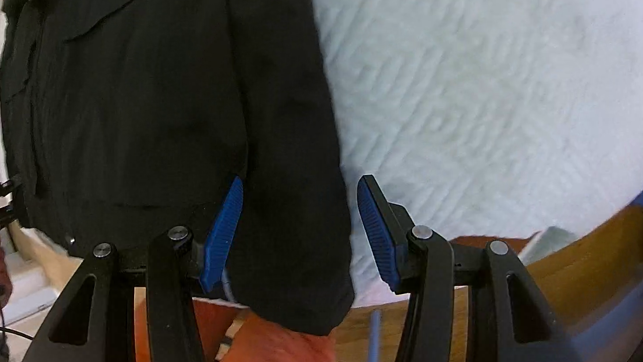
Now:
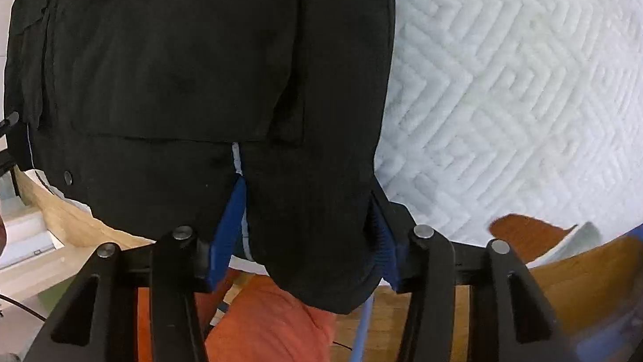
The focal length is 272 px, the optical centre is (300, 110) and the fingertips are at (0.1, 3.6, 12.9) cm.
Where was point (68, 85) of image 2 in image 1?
[58, 157]
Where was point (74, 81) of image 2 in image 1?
[63, 155]
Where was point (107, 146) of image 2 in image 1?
[100, 211]
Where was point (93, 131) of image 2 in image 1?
[86, 198]
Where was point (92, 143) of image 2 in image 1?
[86, 208]
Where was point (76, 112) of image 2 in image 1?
[69, 182]
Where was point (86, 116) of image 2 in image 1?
[78, 186]
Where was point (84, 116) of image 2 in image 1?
[76, 186]
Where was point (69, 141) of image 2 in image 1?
[65, 206]
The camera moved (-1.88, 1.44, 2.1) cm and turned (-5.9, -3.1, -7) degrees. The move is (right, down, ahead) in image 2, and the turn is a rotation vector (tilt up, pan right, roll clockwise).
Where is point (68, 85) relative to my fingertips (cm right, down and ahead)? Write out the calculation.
Match in image 1: (58, 157)
Lens distortion: too large to triangulate
Depth ≈ 14.1 cm
Right of the camera ≈ -16.7 cm
Down from the camera ≈ -1.8 cm
From the fingertips = (right, down, depth) - fingertips = (-16.7, -1.8, 14.1) - (0.1, 3.6, 12.9) = (-16.8, -5.4, 1.2) cm
Is that point where the fingertips would close? no
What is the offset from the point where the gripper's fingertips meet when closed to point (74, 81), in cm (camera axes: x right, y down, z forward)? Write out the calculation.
Match in image 1: (63, 155)
Lens distortion: too large to triangulate
Depth ≈ 13.8 cm
Right of the camera ≈ -15.6 cm
Down from the camera ≈ -2.0 cm
From the fingertips = (right, down, depth) - fingertips = (-15.6, -2.0, 13.8) - (0.1, 3.6, 12.9) = (-15.7, -5.6, 0.9) cm
Is that point where the fingertips would close? no
